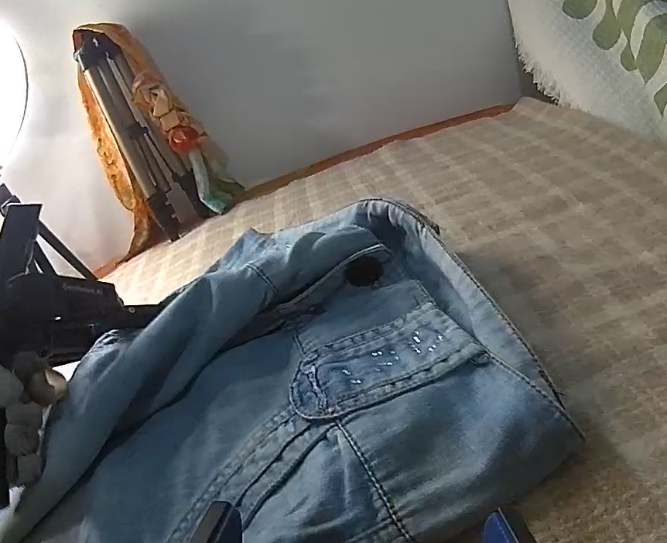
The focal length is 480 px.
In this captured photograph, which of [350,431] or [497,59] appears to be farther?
[497,59]

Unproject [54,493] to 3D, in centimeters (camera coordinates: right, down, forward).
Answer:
(-17.7, 12.6, 23.5)

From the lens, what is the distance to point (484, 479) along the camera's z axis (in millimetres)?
156

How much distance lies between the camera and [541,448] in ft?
0.518

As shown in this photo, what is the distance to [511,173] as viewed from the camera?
42.3 centimetres

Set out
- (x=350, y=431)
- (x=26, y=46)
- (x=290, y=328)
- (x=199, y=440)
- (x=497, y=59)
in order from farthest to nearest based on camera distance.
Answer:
(x=497, y=59) → (x=26, y=46) → (x=290, y=328) → (x=199, y=440) → (x=350, y=431)

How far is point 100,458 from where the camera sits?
0.260 metres

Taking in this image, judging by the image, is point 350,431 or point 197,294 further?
point 197,294

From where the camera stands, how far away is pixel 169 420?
10.38 inches

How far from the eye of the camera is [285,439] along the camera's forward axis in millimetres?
216

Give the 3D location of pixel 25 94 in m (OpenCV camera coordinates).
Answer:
(-0.416, -0.269, 0.525)

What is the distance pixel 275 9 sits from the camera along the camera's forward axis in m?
0.574

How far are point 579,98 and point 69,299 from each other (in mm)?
555

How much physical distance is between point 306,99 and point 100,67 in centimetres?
28.3

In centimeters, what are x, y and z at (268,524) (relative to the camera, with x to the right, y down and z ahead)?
(-2.9, 10.4, 17.7)

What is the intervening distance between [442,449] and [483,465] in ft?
0.065

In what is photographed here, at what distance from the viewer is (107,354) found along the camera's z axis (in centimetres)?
27.0

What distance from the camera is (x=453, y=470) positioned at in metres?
0.164

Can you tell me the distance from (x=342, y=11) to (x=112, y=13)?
1.007ft

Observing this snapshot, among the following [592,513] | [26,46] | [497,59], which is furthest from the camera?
[497,59]

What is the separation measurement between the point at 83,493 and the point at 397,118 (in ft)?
1.995

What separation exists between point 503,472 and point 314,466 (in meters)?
0.080

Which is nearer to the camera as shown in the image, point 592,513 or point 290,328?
point 592,513
